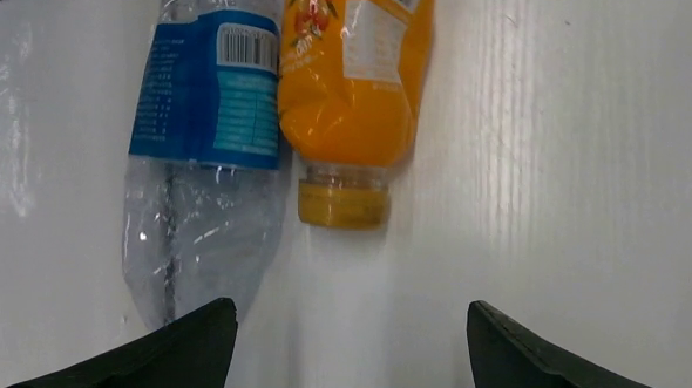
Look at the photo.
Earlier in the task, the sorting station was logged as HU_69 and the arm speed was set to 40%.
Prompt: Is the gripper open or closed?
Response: Open

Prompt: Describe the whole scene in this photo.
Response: Two crumpled plastic bottles lie side by side on a shiny whitish surface, one clear with a blue label and the other orange with a yellowish cap. Two dark gripper fingers reach in from the bottom edge, with nothing between them.

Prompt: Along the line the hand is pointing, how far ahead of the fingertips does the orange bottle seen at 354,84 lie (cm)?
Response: 7.4cm.

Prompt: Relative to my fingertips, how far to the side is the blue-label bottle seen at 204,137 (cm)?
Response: Left 6.5cm.

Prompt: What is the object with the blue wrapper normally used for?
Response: Holding a drink

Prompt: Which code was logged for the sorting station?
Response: HU_69

